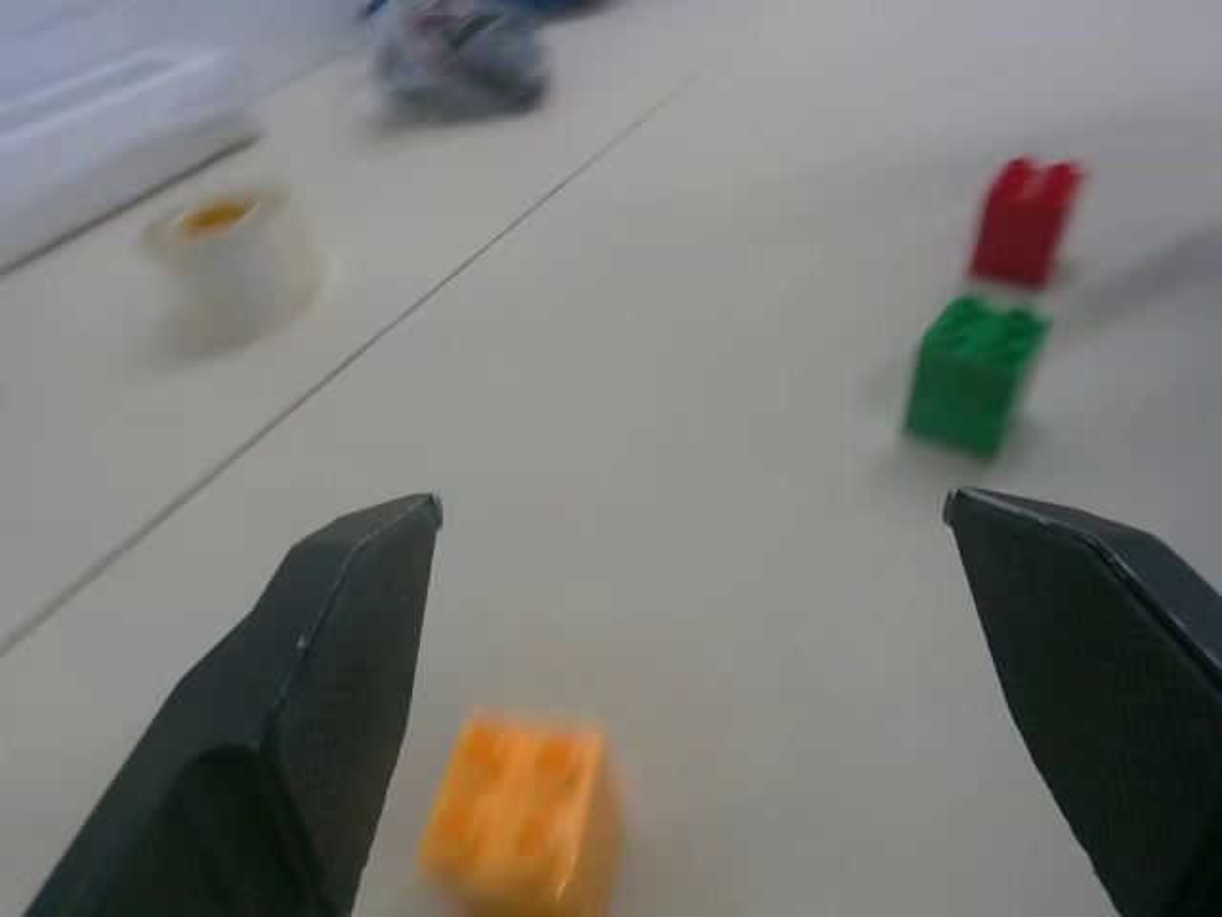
| the red cube at (x=1033, y=195) breadth (cm) | 3.0 |
| the small green studded plastic cube at (x=978, y=354) width across (cm) | 3.2 |
| the red cube at (x=1033, y=195) major axis length (cm) | 4.8 |
| direct distance the small green studded plastic cube at (x=978, y=354)–the red cube at (x=1033, y=195) (cm) | 10.9 |
